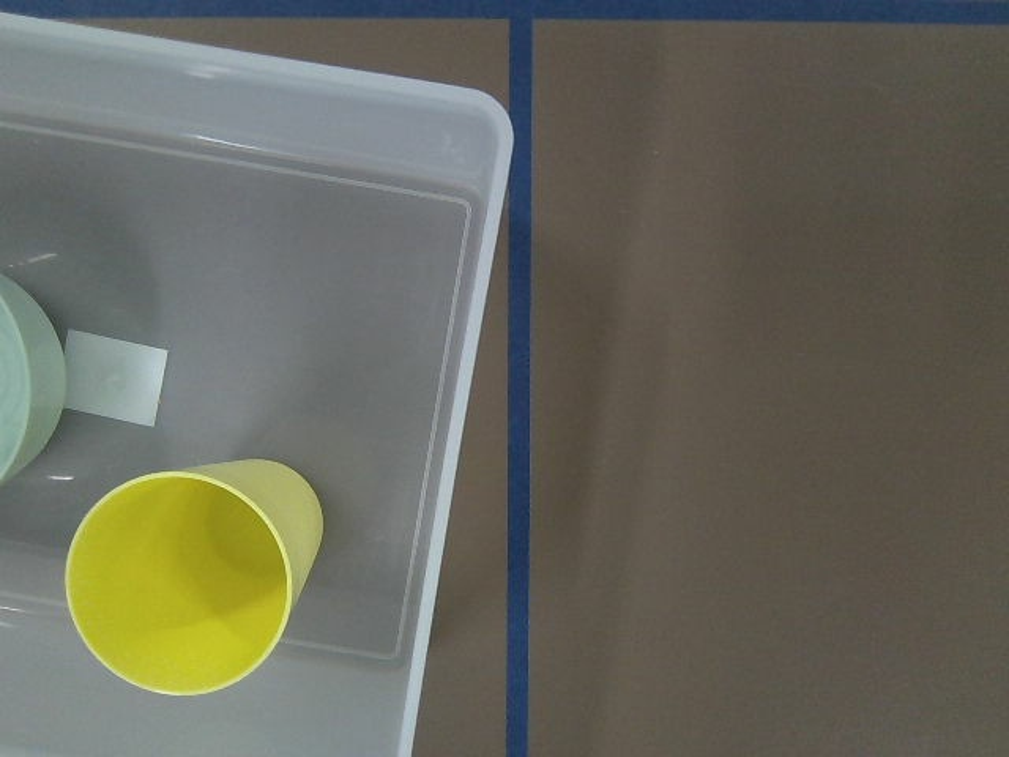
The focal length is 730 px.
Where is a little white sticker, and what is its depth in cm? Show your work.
Location: (114, 374)
Endpoints: (67, 369), (160, 388)
Size in the image = √((160 - 67)² + (388 - 369)²) = 95 px
Physical size ≈ 4.2 cm
Depth = focal length × physical size / size in the image = 730 × 4.2 / 95 = 32.3 cm
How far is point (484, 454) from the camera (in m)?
0.326
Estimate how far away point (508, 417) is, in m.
0.325
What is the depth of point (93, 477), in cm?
32.9
